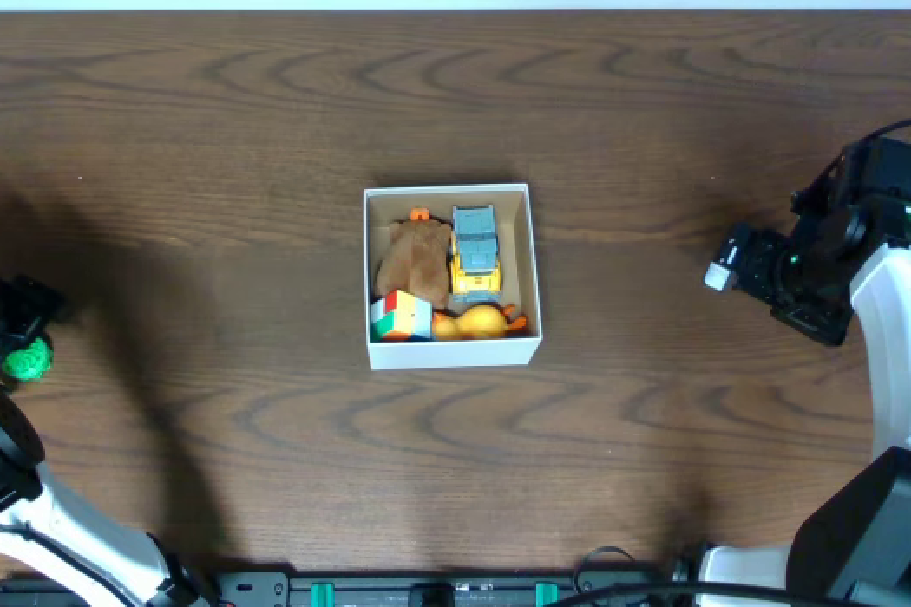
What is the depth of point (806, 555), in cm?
48.2
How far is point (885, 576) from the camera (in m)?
0.432
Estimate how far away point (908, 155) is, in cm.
62.0
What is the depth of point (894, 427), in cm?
46.3
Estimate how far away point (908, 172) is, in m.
0.618
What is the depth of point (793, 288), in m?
0.693
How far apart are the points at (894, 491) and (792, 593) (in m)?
0.108
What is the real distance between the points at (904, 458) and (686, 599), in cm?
34.0
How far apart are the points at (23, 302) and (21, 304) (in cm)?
0.2
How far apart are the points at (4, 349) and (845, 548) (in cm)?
75.2
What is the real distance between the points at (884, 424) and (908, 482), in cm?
7.6
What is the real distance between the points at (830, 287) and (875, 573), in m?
0.281
